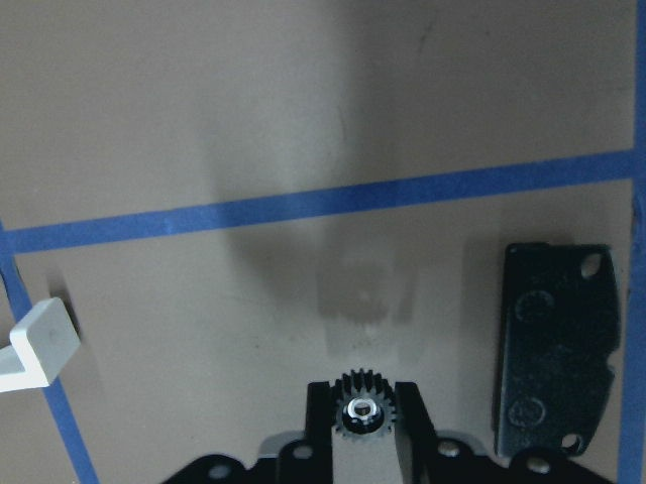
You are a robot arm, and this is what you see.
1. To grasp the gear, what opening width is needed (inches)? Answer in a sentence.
Side to side, the width of the gear is about 0.7 inches.
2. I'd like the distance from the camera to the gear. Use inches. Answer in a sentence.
Relative to the camera, the gear sits at a depth of 5.8 inches.
